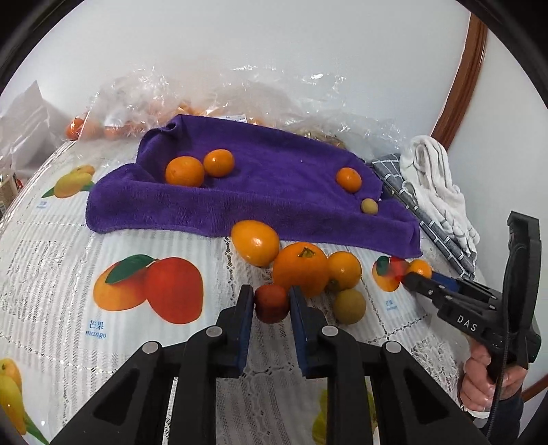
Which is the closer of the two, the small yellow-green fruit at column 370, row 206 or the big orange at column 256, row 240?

big orange

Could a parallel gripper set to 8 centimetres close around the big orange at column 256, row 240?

Yes

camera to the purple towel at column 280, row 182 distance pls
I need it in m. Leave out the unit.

0.255

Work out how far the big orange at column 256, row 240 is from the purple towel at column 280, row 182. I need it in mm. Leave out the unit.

130

